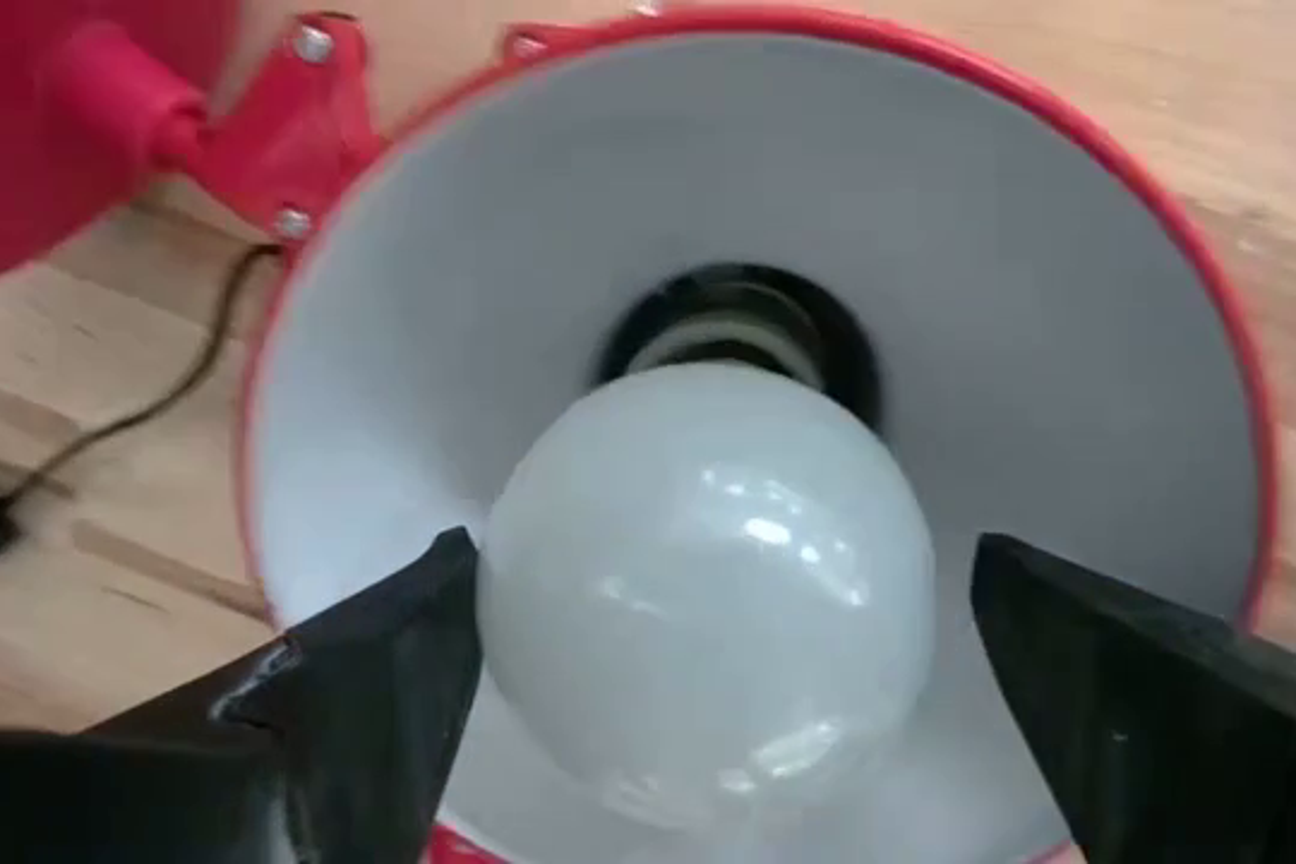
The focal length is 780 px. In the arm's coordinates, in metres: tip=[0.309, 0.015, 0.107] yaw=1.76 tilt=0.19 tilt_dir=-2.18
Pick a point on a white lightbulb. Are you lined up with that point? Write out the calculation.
White lightbulb: at (706, 598)
Going straight down, the gripper lands at: (733, 568)
Gap right in the picture ≈ -0.002 m
Gap up in the picture ≈ 0.005 m, after correcting for the viewing angle (in raw pixels, the point is below the landing spot)
Picture right, in the arm's axes = (cos(yaw), sin(yaw)) = (cos(1.76), sin(1.76)) = (-0.188, 0.982)
Picture up, in the arm's axes = (-sin(yaw), cos(yaw)) = (-0.982, -0.188)
Move = gap right * picture right + gap up * picture up = -0.002 * (-0.188, 0.982) + 0.005 * (-0.982, -0.188) = (-0.005, -0.003) m
Target = tip + move = (0.309, 0.015) + (-0.005, -0.003) = (0.304, 0.012) m
Length of the move = sqrt((-0.005)^2 + (-0.003)^2) = 0.006 m
Lined up (within 0.02 m)? 0.006 < 0.02, so yes
